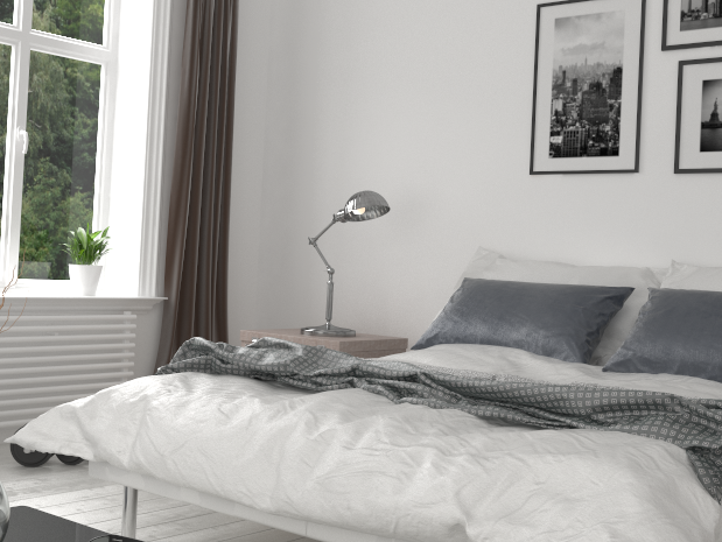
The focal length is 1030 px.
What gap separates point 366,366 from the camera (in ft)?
10.2

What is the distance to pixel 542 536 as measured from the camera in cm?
210

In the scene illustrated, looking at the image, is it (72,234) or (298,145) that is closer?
(72,234)

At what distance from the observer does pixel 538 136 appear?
15.9 ft

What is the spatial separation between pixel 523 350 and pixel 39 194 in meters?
2.69

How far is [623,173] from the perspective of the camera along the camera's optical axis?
15.0 feet

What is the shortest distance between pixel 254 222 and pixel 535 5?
81.7 inches

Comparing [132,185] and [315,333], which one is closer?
[315,333]

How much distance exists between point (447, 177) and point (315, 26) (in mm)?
1291

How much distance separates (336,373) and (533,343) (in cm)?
116

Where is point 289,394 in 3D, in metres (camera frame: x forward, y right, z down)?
(3.06, -0.21, 0.36)

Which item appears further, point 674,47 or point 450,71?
point 450,71

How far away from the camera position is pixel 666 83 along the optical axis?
175 inches

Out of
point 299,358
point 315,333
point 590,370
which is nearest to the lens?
point 299,358

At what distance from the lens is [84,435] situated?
10.4 feet

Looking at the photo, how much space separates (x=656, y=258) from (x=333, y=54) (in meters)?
2.21

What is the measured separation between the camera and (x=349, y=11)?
5.63 meters

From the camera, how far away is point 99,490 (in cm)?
397

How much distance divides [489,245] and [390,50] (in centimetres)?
122

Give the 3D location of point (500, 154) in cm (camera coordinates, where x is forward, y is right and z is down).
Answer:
(498, 68, -57)

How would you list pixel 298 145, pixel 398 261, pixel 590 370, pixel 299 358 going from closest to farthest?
pixel 299 358 < pixel 590 370 < pixel 398 261 < pixel 298 145

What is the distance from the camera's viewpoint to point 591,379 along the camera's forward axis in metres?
3.67

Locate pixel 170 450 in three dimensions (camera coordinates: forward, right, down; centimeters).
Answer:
(288, -53, 50)
